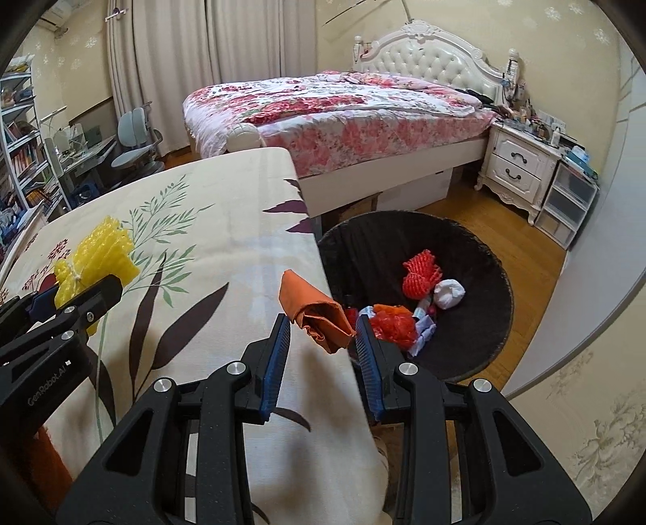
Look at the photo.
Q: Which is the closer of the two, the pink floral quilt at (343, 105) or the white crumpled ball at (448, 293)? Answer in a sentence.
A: Of the two, the pink floral quilt at (343, 105) and the white crumpled ball at (448, 293), the one nearest the camera is the white crumpled ball.
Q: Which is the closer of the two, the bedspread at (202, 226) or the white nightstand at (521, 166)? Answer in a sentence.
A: Of the two, the bedspread at (202, 226) and the white nightstand at (521, 166), the one nearest the camera is the bedspread.
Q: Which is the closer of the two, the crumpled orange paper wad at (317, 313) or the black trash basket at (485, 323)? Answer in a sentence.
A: Of the two, the crumpled orange paper wad at (317, 313) and the black trash basket at (485, 323), the one nearest the camera is the crumpled orange paper wad.
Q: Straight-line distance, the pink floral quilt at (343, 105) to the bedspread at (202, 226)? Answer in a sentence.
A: The pink floral quilt at (343, 105) and the bedspread at (202, 226) are 29.7in apart.
